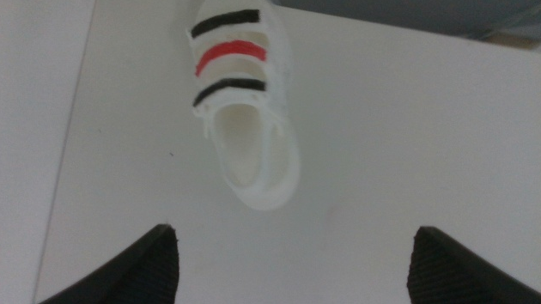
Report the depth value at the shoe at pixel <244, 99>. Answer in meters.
0.199 m
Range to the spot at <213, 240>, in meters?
0.266 m
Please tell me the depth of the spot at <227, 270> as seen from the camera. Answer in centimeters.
26.3 cm
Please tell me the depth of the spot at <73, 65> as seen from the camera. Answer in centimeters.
27.7 cm
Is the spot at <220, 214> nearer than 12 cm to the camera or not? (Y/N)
N
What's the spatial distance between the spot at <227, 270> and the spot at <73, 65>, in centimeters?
18.0 cm
